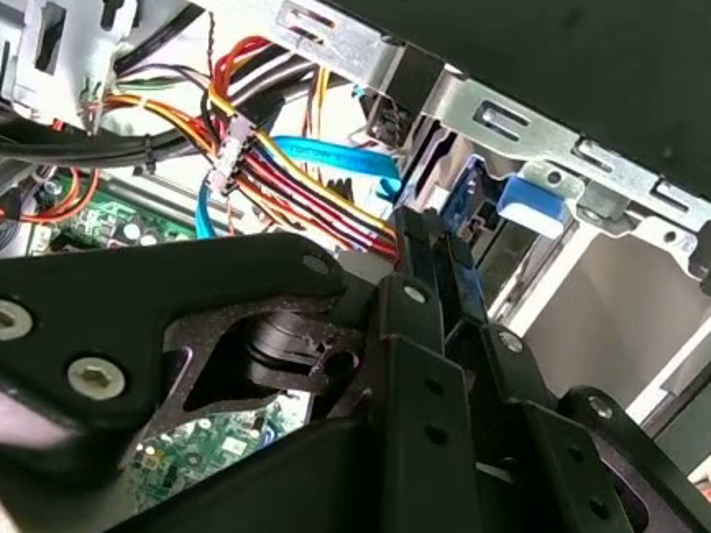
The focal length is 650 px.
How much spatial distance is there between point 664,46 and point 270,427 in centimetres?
31.8

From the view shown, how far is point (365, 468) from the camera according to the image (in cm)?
8.2

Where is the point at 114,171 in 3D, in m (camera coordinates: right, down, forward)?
(-0.118, -0.046, 0.324)

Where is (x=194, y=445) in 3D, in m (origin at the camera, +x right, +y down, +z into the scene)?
(-0.100, 0.112, 0.404)

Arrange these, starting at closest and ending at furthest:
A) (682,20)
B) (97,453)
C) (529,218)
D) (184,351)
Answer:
(97,453), (184,351), (682,20), (529,218)

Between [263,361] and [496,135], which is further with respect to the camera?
[496,135]

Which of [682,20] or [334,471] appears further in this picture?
[682,20]

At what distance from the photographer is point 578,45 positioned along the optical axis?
13.2 centimetres

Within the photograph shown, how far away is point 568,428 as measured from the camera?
0.324ft

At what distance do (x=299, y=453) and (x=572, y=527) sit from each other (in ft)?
0.115

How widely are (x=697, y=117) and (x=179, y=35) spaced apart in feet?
0.766

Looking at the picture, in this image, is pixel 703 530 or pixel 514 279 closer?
pixel 703 530

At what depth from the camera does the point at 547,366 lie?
28.9cm

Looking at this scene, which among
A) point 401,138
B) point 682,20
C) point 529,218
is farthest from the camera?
point 401,138

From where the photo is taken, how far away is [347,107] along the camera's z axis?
1.022ft

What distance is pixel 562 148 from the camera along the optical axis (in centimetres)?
14.7

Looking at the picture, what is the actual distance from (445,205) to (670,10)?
0.073 meters

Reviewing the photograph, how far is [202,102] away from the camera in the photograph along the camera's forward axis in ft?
0.905

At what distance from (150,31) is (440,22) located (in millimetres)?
209

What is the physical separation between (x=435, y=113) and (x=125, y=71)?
0.207m

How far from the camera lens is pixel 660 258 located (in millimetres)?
232

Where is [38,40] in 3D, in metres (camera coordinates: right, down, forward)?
(-0.118, -0.084, 0.249)

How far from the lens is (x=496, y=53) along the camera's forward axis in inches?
5.28
